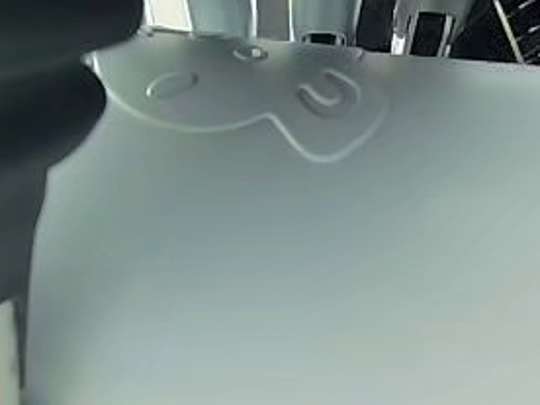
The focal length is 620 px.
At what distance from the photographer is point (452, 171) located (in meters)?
0.09

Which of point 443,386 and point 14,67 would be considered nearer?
point 14,67

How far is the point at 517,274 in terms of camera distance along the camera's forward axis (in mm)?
86

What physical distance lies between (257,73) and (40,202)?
1.82 inches

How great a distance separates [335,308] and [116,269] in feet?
0.10

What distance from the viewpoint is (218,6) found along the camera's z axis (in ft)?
0.45

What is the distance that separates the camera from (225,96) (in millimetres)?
99

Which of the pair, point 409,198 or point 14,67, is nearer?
point 14,67

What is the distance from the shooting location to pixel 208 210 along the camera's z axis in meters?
0.09

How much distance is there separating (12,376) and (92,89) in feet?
0.13

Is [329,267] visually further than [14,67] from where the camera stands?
Yes

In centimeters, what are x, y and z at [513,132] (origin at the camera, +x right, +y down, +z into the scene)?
(3.8, -1.1, 9.6)

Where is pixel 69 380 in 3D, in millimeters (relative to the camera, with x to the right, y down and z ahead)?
(-29, 26, 90)

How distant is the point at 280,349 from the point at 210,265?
0.01 metres

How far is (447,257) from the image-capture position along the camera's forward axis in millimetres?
87

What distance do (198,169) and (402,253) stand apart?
0.106 ft

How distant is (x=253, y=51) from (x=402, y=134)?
0.03 m

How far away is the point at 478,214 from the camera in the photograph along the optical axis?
89mm

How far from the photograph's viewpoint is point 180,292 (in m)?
0.09

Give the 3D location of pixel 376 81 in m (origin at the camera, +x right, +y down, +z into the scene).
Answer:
(0.017, -0.020, 0.101)

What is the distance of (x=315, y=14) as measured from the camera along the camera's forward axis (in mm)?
148
